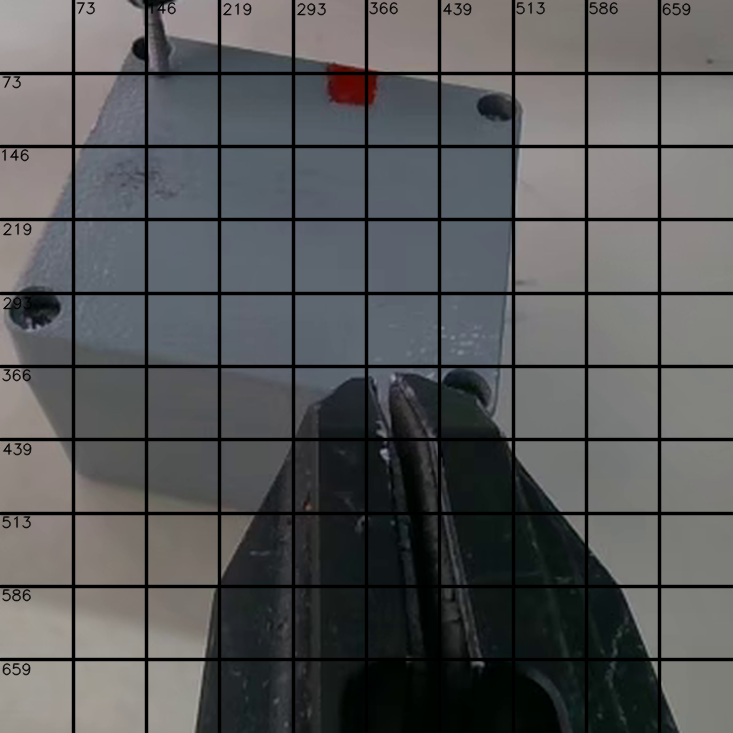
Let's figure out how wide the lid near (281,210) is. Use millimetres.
74 mm

